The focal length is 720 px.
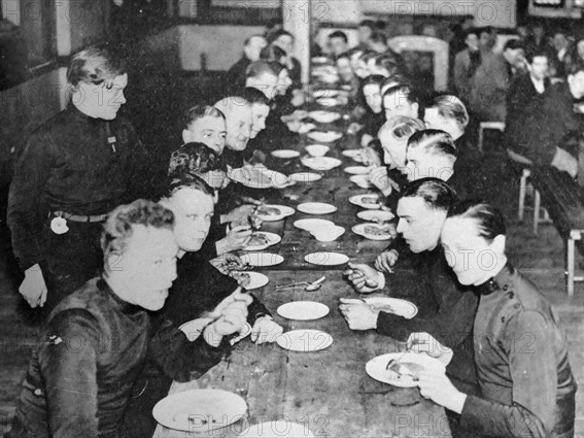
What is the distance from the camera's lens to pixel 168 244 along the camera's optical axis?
8.78ft

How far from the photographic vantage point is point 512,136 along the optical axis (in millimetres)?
6926

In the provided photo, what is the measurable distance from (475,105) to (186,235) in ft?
20.6

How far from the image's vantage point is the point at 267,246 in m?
3.68

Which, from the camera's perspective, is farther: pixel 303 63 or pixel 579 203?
pixel 303 63

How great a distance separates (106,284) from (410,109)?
3.11 metres

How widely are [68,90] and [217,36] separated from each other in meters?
5.33

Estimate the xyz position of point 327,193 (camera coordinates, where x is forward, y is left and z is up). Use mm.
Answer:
(4630, -225, 166)

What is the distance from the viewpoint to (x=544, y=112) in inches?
266

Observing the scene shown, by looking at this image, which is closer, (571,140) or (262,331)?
(262,331)

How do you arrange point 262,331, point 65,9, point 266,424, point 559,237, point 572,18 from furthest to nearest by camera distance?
point 572,18, point 559,237, point 65,9, point 262,331, point 266,424

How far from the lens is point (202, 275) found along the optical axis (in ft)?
10.9

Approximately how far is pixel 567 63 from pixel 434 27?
7.27 feet

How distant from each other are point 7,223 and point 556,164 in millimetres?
4792

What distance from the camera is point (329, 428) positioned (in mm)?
2221

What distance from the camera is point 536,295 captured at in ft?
7.81

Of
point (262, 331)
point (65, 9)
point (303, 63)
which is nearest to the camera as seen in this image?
point (262, 331)

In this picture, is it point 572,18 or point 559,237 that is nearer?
point 559,237

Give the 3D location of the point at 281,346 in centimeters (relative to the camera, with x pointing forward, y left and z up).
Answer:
(266, 4, -47)

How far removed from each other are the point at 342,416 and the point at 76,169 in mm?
1795

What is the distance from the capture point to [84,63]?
11.0 ft

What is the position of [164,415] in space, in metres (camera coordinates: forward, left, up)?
(2.27, 0.40, -0.62)

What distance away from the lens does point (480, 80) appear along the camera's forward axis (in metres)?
8.83
